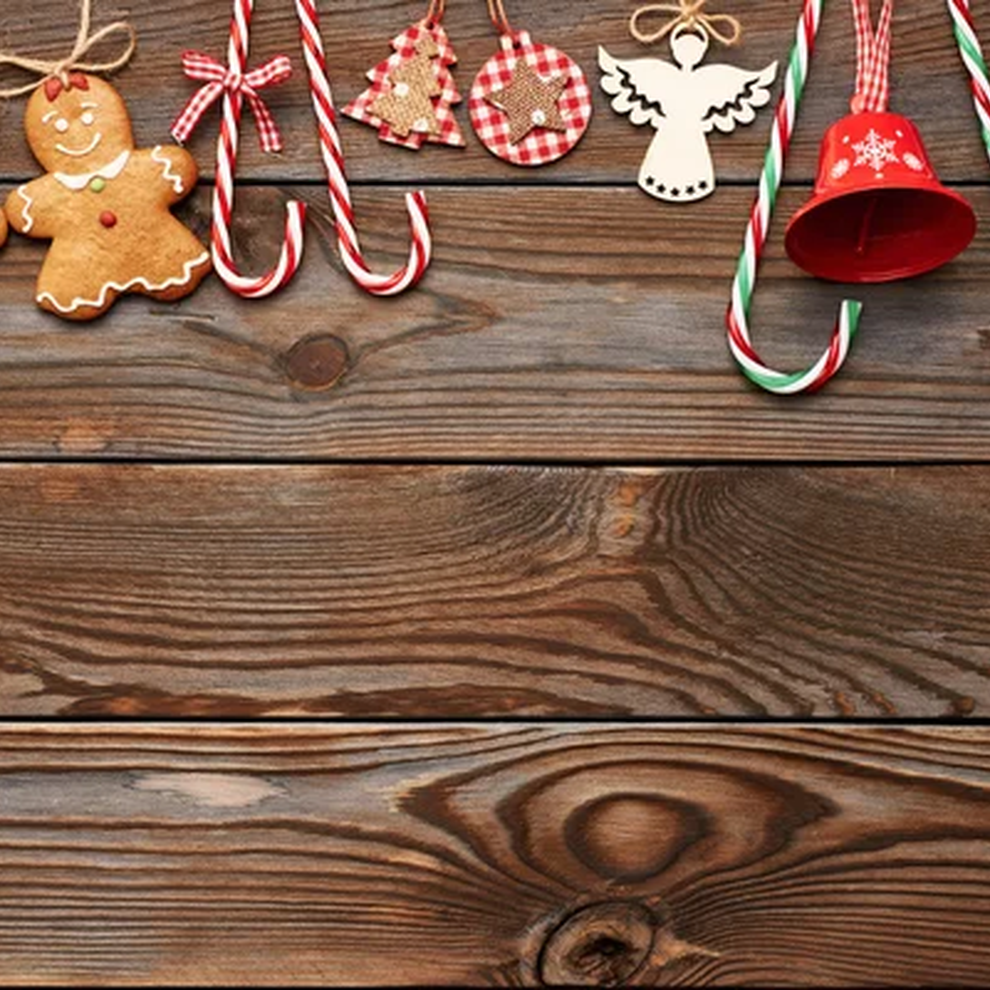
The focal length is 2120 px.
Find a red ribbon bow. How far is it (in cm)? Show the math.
Pixel: (236, 90)
Endpoints: (186, 75), (268, 105)
Apparent size = sqrt((268 - 186)^2 + (105 - 75)^2) = 87 px
Physical size ≈ 3.7 cm
Distance = focal length * physical size / apparent size = 2120 * 3.7 / 87 = 90.2 cm
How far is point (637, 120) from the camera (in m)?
0.90
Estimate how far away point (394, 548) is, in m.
0.89
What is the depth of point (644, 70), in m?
0.90
